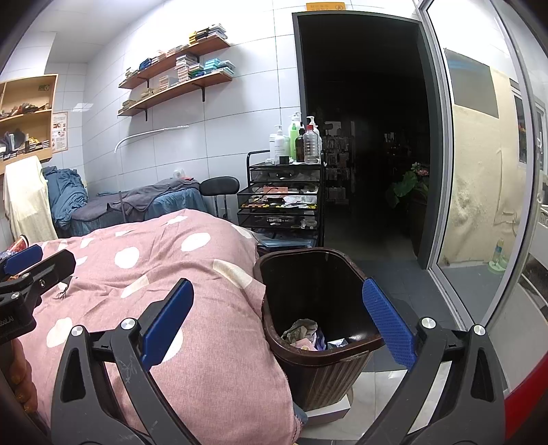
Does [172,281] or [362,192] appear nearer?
[172,281]

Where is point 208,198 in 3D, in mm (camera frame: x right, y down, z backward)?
(-528, -171, -1525)

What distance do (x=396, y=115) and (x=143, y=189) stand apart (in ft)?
9.042

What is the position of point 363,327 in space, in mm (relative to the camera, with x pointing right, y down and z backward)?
(173, 215, -362)

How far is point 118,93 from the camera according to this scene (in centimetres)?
151.0

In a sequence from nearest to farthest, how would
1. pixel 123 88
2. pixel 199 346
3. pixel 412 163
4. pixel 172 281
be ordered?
pixel 199 346 < pixel 172 281 < pixel 123 88 < pixel 412 163

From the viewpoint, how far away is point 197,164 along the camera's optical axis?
61.20 inches

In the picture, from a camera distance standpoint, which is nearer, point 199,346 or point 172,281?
point 199,346

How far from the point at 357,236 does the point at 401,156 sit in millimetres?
1357

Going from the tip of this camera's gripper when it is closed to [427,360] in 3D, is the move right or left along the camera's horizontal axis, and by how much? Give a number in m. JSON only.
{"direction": "right", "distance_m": 0.046}

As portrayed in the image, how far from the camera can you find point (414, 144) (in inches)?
85.72

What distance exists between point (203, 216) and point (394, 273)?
1.453 m

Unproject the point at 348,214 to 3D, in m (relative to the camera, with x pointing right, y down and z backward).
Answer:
(1.006, -0.099, -2.904)

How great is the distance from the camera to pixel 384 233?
2152mm

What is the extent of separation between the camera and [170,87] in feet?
3.975

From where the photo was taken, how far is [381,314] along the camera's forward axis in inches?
3.22

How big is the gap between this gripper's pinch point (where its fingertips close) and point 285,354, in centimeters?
16.7

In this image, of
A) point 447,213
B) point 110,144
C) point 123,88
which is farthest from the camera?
point 110,144

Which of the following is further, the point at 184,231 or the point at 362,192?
the point at 362,192

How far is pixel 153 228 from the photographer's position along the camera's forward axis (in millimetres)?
527

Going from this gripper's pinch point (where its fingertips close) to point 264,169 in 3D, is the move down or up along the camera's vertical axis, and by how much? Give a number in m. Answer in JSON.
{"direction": "up", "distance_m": 0.273}

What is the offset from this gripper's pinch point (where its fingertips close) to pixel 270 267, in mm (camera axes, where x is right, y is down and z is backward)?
(-19, 69, -345)

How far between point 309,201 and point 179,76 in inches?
53.46

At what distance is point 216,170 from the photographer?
60.23 inches

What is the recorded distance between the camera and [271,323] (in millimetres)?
274

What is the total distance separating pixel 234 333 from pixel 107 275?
341 millimetres

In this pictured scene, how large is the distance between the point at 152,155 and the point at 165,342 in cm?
203.5
